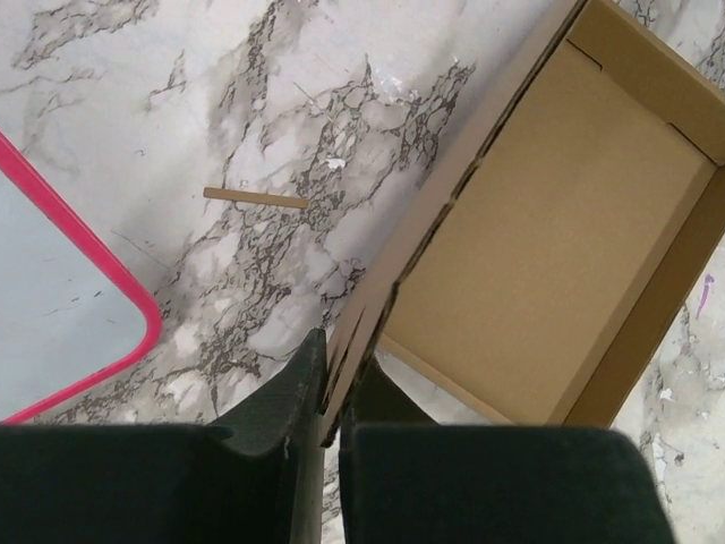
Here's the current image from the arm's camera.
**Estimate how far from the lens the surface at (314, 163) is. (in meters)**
0.245 m

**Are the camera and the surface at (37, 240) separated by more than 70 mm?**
Yes

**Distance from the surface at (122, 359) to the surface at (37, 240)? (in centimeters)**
6.7 cm

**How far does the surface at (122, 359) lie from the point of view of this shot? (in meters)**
0.198 m

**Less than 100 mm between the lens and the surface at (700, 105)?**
No

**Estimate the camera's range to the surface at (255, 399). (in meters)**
0.091 m

